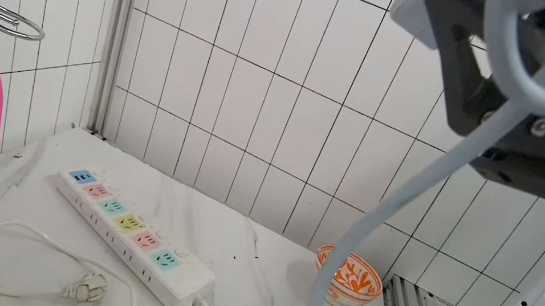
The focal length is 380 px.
distance camera to the power strip at column 166, row 266 (cm):
51.5
spatial distance the orange-patterned round bowl at column 356, row 285 to the power strip at column 166, row 266 (cm):
33.4
gripper opening for the power strip at column 166, row 266 (cm):
7.1
